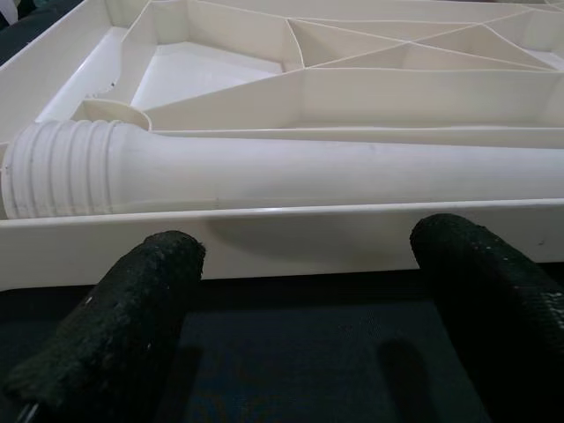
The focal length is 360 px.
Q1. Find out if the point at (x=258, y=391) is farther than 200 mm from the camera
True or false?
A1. false

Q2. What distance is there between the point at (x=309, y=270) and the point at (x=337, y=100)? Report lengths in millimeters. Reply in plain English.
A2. The estimated distance from the point at (x=337, y=100) to the point at (x=309, y=270) is 104 mm.

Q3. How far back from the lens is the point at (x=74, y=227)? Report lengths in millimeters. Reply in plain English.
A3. The distance from the camera to the point at (x=74, y=227) is 107 mm.

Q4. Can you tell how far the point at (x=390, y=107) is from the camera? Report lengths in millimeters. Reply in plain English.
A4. Seen from the camera, the point at (x=390, y=107) lies at a depth of 203 mm.

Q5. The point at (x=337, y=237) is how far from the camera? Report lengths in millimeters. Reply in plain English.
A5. In this image, the depth of the point at (x=337, y=237) is roughly 126 mm.

